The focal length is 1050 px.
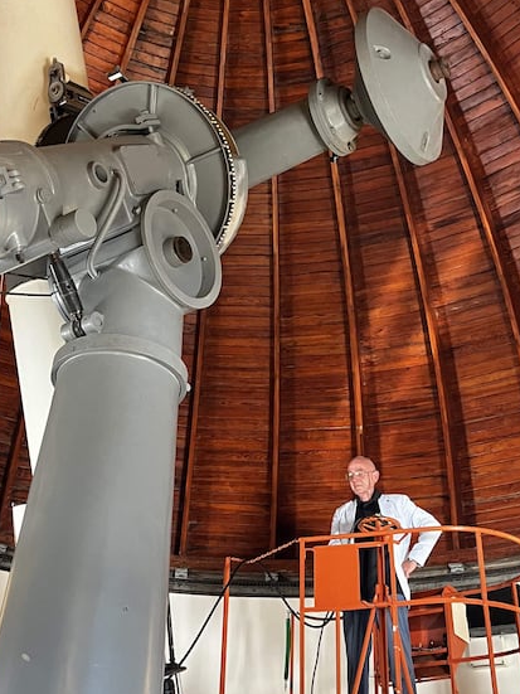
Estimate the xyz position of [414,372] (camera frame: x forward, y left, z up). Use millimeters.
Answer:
(11154, -1622, -258)

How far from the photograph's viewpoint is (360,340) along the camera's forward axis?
37.4ft

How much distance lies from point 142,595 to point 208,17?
8.54m

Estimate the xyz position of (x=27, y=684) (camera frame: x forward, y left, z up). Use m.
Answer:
(2.78, 0.61, -0.88)

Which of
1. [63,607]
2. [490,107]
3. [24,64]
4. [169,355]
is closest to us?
[63,607]

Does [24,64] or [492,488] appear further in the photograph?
[492,488]

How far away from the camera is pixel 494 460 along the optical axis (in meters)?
10.8

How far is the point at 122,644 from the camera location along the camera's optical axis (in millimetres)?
2890

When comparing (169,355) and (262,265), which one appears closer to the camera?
(169,355)

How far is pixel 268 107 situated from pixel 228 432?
3.48m

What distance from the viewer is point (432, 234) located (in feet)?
36.1

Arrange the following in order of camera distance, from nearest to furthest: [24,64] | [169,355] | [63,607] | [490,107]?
[63,607] < [169,355] < [24,64] < [490,107]

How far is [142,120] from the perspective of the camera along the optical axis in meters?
3.92

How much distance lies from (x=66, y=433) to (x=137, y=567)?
466 mm

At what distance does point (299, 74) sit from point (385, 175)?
1.40 metres

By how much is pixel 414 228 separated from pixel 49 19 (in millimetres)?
6619

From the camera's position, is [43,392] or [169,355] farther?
[43,392]

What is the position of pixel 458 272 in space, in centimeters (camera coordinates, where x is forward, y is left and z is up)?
(1100, -206, 78)

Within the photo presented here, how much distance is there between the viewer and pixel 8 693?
279 centimetres

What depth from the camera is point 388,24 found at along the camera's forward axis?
15.3ft

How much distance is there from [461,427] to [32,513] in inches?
329

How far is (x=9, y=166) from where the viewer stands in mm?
3129

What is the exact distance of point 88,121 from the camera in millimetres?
3965
